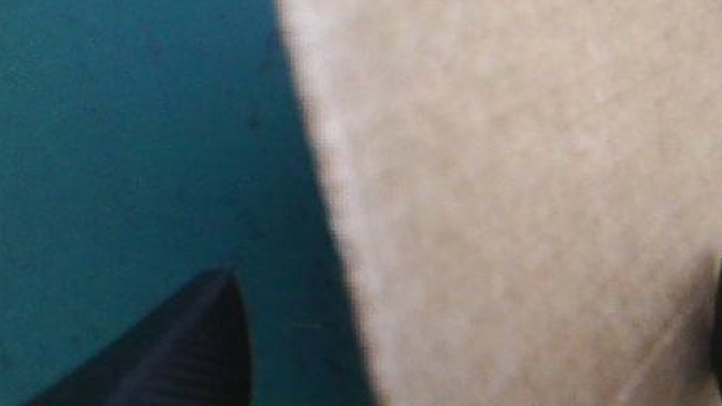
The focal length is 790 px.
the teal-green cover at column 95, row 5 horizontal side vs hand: left
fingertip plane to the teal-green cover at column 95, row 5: 7 centimeters
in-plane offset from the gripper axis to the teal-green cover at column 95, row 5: 8 centimeters to the left, 3 centimeters up
